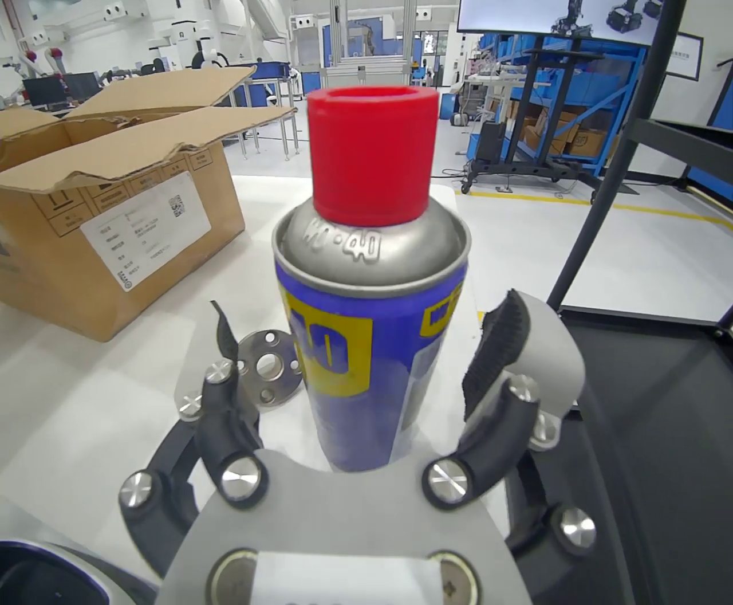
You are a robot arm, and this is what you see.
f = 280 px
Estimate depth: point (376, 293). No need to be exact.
Close to 7 centimeters.
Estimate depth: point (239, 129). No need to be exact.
Close to 21 centimeters.
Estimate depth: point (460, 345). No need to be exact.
Close to 25 centimeters.
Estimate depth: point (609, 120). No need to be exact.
Close to 221 centimeters.
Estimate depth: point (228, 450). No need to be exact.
Close to 7 centimeters.
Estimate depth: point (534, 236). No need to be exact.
Close to 159 centimeters.
